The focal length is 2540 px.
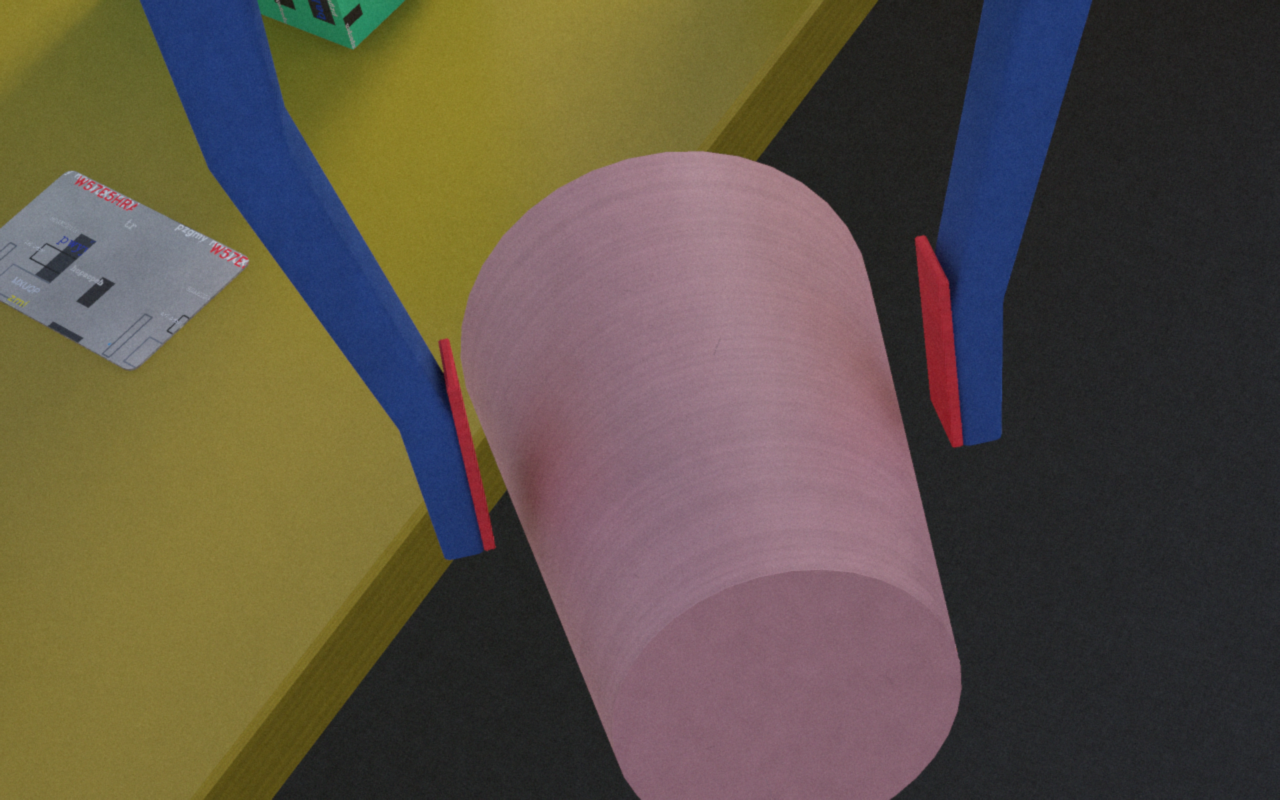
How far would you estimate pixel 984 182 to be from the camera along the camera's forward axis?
366mm

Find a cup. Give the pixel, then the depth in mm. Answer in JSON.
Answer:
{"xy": [716, 480], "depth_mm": 361}

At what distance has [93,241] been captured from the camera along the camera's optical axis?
2.655 ft

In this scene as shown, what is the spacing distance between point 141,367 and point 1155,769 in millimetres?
787

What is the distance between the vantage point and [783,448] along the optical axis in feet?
1.199

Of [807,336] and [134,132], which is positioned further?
[134,132]

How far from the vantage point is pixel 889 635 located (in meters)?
0.356

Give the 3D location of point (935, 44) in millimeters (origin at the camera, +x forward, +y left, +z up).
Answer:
(1813, -211, 254)

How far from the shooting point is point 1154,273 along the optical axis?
1.633 meters

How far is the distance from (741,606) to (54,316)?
486 millimetres

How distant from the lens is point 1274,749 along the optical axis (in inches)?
54.62

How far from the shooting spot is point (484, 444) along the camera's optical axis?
731 mm

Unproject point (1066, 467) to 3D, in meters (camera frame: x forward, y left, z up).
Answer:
(1.540, -0.258, -0.041)

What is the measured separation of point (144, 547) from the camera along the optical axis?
721 millimetres

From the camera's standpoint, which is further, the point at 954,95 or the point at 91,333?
the point at 954,95

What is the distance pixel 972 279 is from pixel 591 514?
66mm

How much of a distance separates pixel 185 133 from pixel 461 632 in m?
0.734

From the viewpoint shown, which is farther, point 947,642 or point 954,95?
point 954,95
